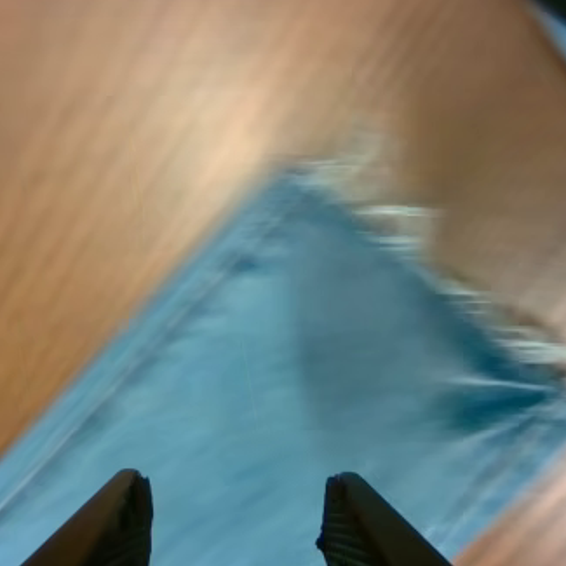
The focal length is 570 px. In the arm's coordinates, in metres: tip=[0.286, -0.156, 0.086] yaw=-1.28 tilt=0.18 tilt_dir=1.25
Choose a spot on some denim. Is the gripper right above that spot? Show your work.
Denim: pixel (300, 368)
Where the gripper would land: (281, 309)
Gap right in the image ≈ 0.007 m
Gap up in the image ≈ -0.021 m
Image right, in the arm's axes = (cos(yaw), sin(yaw)) = (cos(-1.28), sin(-1.28)) = (0.287, -0.958)
Image up, in the arm's axes = (-sin(yaw), cos(yaw)) = (0.958, 0.287)
Move = gap right * image right + gap up * image up = 0.007 * (0.287, -0.958) + (-0.021) * (0.958, 0.287) = (-0.018, -0.013) m
New position = tip + move = (0.286, -0.156) + (-0.018, -0.013) = (0.268, -0.169) m
Distance to move = sqrt((-0.018)^2 + (-0.013)^2) = 0.022 m
Lined up (within 0.02 m)? 0.022 >= 0.02, so no
